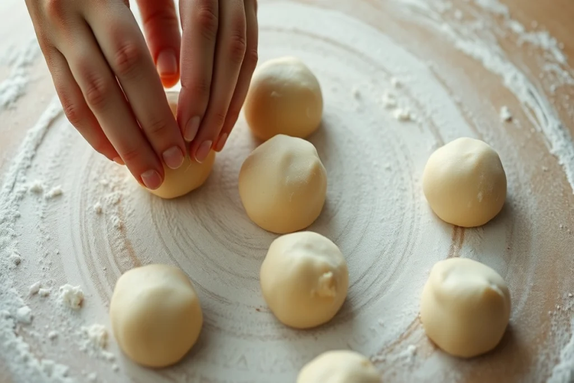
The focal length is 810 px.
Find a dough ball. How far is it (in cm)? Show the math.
Position in the image: (186, 170)
Edges: (177, 92), (184, 194)
Span in the image = sqrt((184 - 177)**2 + (194 - 92)**2) = 102 px
True span ~ 4.9 cm
Distance = focal length * true span / span in the image = 810 * 4.9 / 102 = 38.9 cm
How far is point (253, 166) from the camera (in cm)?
38.6
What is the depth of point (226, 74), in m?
0.359
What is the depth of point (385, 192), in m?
0.406
